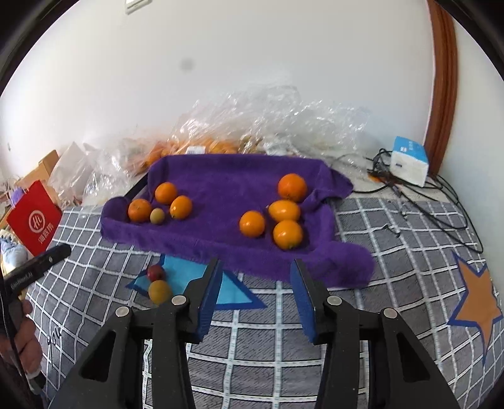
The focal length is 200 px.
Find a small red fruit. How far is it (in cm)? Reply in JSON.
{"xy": [156, 273], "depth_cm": 19.5}
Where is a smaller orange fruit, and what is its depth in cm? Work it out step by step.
Location: (181, 206)
Endpoints: (174, 219), (187, 197)
Apparent span = √((187 - 174)² + (219 - 197)²) = 26 px
Actual span ≈ 3.6 cm
Depth = focal length · actual span / apparent span = 200 · 3.6 / 26 = 27.7 cm
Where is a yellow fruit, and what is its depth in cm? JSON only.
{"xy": [159, 291], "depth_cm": 17.6}
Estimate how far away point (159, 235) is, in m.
0.211
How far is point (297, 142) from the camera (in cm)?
35.6
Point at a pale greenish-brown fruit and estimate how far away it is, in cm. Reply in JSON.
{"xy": [157, 215], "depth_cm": 25.9}
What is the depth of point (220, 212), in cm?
27.8
